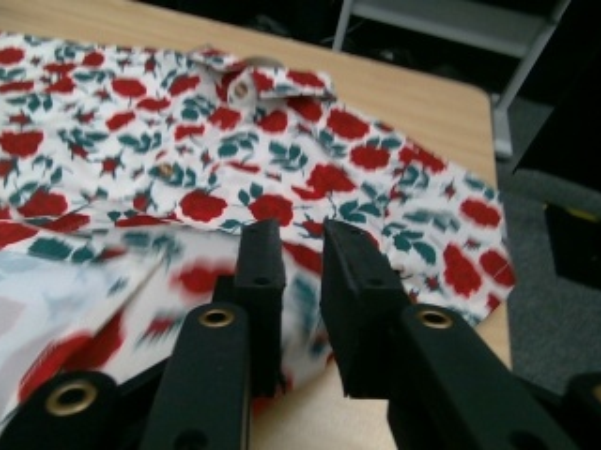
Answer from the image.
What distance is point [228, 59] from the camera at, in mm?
414 mm.
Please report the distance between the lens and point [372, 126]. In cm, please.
39.0 cm.
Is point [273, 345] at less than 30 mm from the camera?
No.
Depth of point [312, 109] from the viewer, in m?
0.389 m.
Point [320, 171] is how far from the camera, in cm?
33.3 cm.
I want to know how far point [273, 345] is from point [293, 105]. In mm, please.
339 mm.
